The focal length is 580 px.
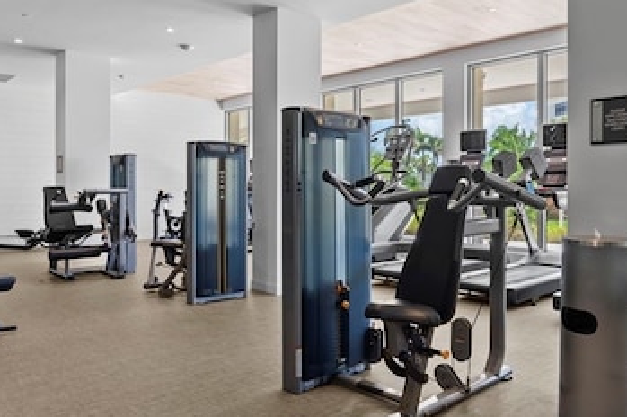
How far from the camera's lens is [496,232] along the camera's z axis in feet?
11.1

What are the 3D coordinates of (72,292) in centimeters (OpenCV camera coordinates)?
(-276, 98, 698)

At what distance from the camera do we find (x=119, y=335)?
4.81 meters

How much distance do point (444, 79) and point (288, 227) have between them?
6609 mm

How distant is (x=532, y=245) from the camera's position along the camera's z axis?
22.3 feet

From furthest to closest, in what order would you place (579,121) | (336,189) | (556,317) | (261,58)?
1. (261,58)
2. (556,317)
3. (336,189)
4. (579,121)

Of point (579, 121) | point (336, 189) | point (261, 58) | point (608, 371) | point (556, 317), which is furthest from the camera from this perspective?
point (261, 58)

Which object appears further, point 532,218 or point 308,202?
point 532,218

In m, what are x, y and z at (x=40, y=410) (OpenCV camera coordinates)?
(-1.43, 1.07, 3.17)

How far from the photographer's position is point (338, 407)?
308 centimetres

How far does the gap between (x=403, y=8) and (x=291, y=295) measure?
202 inches

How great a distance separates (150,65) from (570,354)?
30.1 feet

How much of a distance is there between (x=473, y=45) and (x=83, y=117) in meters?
6.17

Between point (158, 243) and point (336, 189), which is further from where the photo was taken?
point (158, 243)

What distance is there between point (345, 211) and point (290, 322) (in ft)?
2.52

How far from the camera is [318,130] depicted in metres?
3.48

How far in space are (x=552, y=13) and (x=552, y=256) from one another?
122 inches

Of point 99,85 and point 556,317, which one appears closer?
point 556,317

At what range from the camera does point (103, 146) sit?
970 centimetres

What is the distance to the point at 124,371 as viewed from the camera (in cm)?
382

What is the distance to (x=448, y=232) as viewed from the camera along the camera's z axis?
2915mm

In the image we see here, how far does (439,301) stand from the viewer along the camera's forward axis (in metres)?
2.86

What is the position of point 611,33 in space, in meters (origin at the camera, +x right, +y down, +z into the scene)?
(1.48, -0.87, 2.76)
